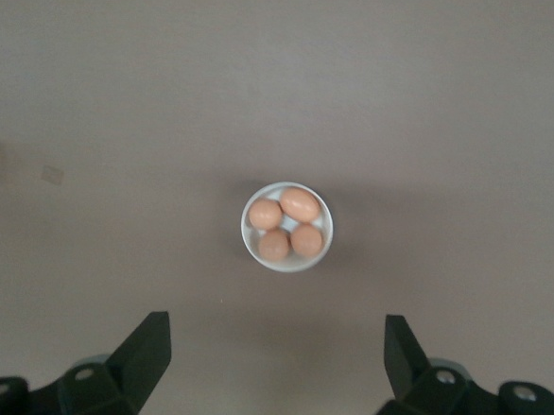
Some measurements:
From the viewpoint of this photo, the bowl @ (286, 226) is 50.7 cm away.
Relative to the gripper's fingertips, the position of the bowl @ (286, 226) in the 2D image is higher.
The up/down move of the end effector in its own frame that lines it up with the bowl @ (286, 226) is 3.1 cm down.
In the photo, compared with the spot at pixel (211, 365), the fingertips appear higher.
